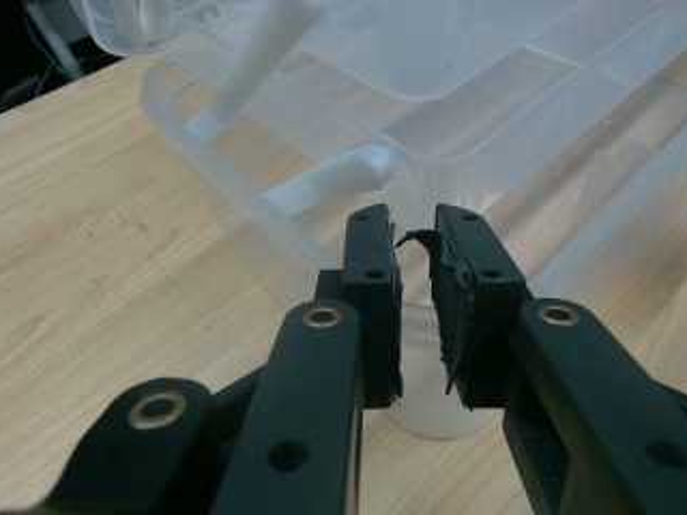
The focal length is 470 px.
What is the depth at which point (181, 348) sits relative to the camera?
237mm

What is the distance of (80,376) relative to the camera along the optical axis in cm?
23.6

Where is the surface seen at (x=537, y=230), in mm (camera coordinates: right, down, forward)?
(108, -15, 249)

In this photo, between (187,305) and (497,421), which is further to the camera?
(187,305)

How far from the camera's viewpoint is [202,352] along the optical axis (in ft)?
0.767

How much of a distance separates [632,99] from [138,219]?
341mm

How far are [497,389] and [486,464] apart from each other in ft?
0.367

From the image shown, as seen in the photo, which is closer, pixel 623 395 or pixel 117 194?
pixel 623 395

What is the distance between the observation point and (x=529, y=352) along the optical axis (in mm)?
72

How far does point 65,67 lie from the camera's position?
1491mm

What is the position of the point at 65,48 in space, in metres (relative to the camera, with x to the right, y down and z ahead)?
(-0.832, -0.631, 1.464)

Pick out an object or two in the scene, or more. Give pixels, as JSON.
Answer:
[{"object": "box", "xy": [527, 97]}]

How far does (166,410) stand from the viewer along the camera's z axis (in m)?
0.063

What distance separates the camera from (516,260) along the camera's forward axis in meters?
0.240

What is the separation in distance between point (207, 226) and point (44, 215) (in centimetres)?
11.7

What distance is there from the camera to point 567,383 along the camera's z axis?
61mm

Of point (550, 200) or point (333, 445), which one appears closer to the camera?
point (333, 445)

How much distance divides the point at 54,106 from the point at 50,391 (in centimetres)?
28.0
